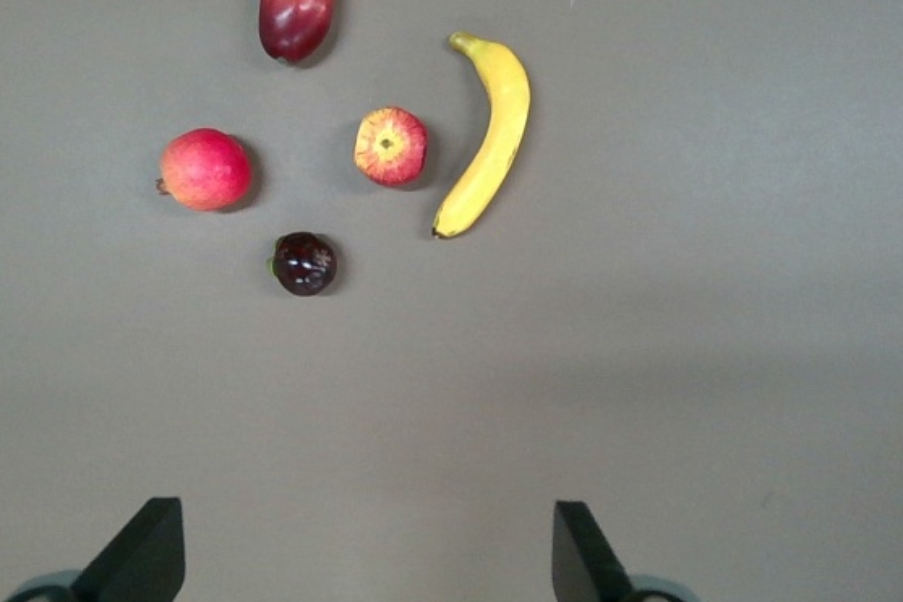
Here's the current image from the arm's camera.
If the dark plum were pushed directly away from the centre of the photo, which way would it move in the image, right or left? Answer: left
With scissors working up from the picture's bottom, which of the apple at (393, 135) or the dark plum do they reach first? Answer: the dark plum
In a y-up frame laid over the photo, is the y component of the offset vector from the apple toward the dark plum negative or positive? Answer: negative
